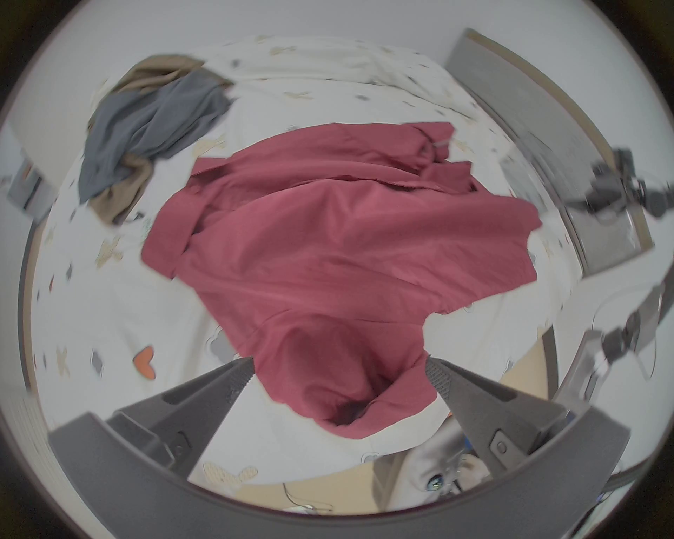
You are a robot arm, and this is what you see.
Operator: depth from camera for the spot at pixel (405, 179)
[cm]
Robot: 24 cm
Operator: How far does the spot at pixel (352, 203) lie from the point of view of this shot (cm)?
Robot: 20 cm
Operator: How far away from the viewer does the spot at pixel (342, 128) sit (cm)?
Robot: 24 cm
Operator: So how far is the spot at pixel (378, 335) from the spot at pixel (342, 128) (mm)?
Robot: 289 mm
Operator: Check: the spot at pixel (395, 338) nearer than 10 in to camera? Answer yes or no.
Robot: yes
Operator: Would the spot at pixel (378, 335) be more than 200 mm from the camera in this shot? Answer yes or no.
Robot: no
